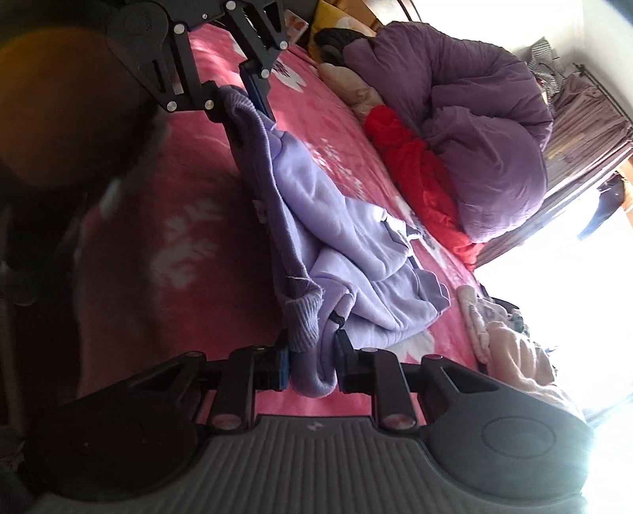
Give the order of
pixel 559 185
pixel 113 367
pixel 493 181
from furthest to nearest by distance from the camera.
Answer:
pixel 559 185
pixel 493 181
pixel 113 367

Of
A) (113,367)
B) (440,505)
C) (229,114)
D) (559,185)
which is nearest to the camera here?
(440,505)

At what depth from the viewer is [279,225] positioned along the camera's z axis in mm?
146

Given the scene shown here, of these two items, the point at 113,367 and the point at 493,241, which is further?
the point at 493,241

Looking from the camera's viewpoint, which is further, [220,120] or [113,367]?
[220,120]

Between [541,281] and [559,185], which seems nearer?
[559,185]

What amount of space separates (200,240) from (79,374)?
141 mm

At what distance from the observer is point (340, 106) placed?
2.504ft

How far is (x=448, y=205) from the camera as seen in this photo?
0.783 metres

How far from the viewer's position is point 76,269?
15.0 centimetres

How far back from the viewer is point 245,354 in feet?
0.301

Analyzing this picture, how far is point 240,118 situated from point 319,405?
228mm

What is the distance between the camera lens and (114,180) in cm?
19.8

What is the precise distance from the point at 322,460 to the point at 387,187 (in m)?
0.699

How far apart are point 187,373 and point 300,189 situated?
174 millimetres

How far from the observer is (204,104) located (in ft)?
0.578

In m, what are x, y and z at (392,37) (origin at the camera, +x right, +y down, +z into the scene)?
(0.262, -0.745, 0.712)

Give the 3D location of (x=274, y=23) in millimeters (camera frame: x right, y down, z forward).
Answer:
(-27, -181, 162)

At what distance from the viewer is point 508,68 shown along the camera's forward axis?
63.3 centimetres

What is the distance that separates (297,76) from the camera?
64.5cm

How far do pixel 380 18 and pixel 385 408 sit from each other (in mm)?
1683

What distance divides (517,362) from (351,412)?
1.666 feet

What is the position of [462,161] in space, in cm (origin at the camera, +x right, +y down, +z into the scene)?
(42.1, -29.7, 70.9)
